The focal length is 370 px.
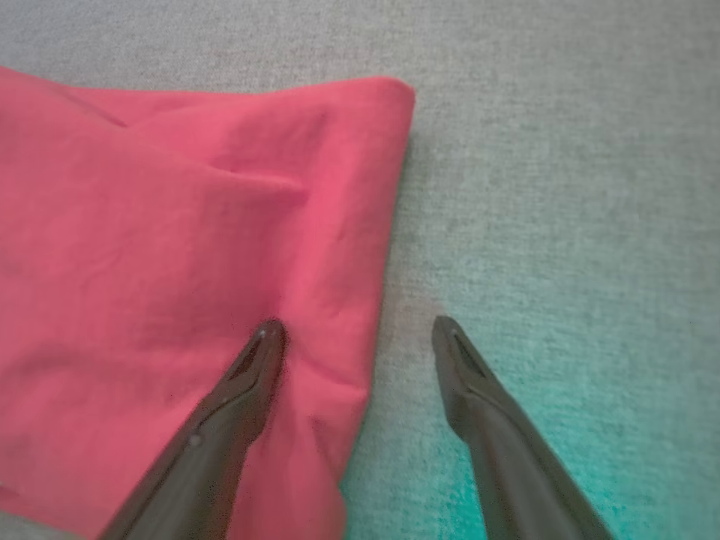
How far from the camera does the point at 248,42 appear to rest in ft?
0.48

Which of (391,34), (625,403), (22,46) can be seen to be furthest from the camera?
(22,46)

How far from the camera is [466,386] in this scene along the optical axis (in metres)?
0.08

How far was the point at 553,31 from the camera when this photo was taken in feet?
0.40

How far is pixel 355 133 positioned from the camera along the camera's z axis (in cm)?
10.1

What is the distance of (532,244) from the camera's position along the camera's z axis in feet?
0.33

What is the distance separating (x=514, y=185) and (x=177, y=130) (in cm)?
10.1

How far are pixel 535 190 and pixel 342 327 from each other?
0.07 meters

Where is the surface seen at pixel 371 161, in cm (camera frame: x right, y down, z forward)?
(0.3, -2.9, 10.1)

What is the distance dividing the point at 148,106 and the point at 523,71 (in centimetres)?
12.4

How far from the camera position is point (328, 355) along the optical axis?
0.09m

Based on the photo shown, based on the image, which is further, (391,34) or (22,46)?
(22,46)

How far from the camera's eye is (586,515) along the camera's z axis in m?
0.05

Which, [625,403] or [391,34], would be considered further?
[391,34]

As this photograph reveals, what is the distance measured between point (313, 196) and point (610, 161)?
83 mm

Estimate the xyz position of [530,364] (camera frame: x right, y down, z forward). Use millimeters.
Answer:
(43, 24, 93)

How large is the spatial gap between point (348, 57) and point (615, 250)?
4.14 inches

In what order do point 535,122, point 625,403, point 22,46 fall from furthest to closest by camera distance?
point 22,46, point 535,122, point 625,403

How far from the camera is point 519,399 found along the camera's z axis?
9.1 centimetres

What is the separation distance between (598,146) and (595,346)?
0.06 m

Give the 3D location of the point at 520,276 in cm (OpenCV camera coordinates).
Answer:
(4.3, 0.2, 9.9)

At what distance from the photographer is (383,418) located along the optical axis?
9.6 centimetres

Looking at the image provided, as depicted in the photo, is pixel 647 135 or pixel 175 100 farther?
pixel 175 100
